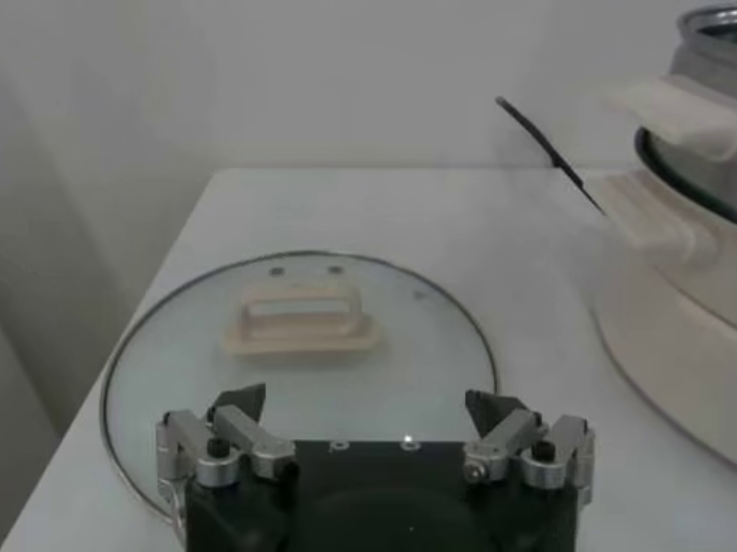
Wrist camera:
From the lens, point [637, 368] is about 35.2 cm away.
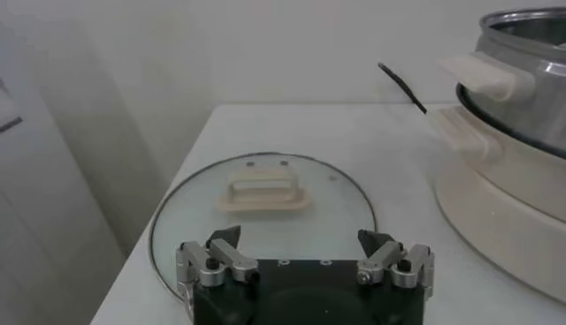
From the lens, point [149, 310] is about 28.2 cm away.
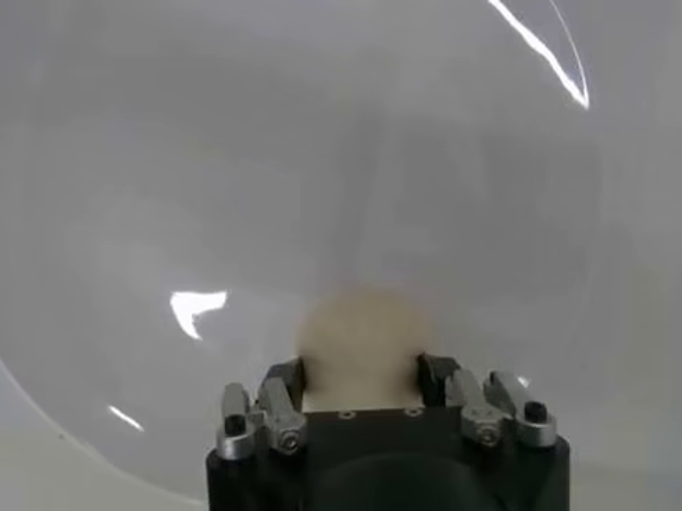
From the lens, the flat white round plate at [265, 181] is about 23.3 cm away.
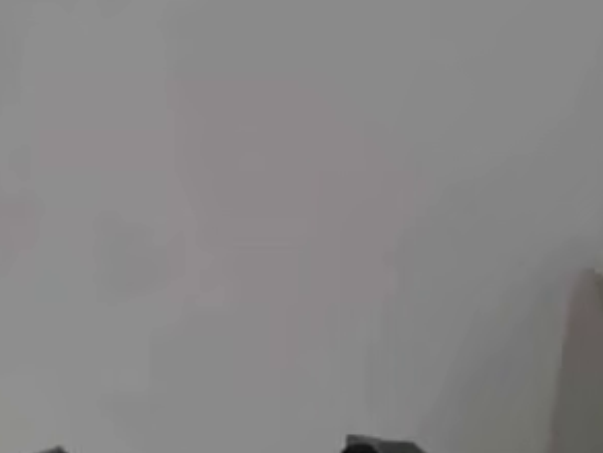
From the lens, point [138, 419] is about 55.2 cm away.
